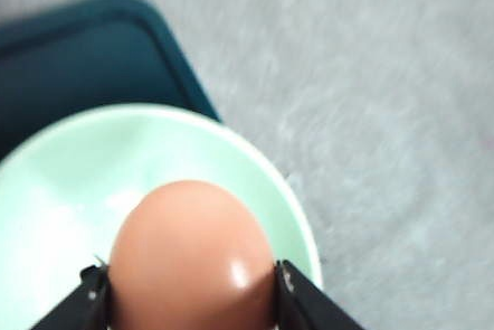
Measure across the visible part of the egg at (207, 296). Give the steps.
Physical span ≈ 3.7 cm
Edge pixels: (112, 300), (274, 294)
Span in the image = √((274 − 112)² + (300 − 294)²) = 162 px
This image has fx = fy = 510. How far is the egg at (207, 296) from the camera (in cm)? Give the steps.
Distance from the camera = focal length × physical span ÷ span in the image = 510 × 3.7 ÷ 162 = 11.6 cm
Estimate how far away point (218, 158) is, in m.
0.215
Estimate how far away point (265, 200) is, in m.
0.214
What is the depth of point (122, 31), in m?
0.267
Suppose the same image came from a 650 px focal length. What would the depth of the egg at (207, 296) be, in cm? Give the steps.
Distance from the camera = focal length × physical span ÷ span in the image = 650 × 3.7 ÷ 162 = 14.8 cm
